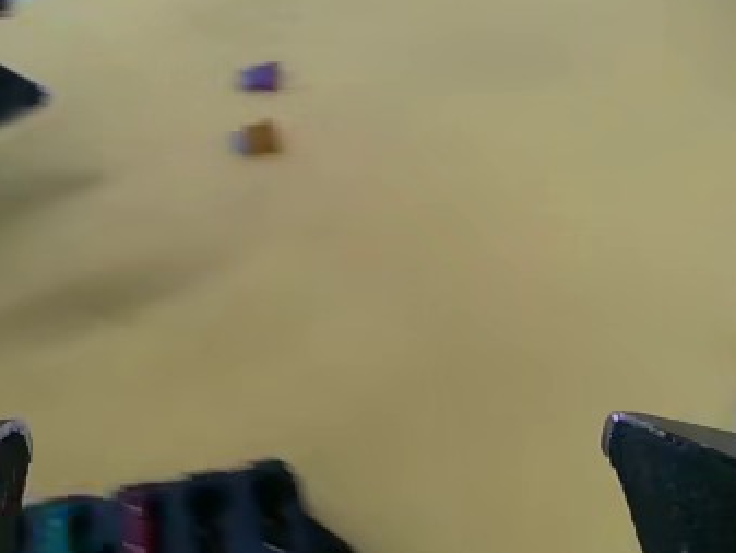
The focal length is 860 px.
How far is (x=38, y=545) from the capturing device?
18.0 centimetres

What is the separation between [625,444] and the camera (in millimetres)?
107

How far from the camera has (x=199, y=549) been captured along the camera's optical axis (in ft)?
0.612

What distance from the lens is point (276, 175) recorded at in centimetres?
34.3

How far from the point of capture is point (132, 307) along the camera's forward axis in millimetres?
283

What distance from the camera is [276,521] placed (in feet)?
0.646

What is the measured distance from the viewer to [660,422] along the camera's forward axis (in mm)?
103

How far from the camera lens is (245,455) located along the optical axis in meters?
0.239

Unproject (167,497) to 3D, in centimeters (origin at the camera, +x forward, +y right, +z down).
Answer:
(19.4, -4.6, 5.1)

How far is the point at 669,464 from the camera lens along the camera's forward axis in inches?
3.80

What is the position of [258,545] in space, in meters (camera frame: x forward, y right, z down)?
(0.189, -0.024, 0.060)
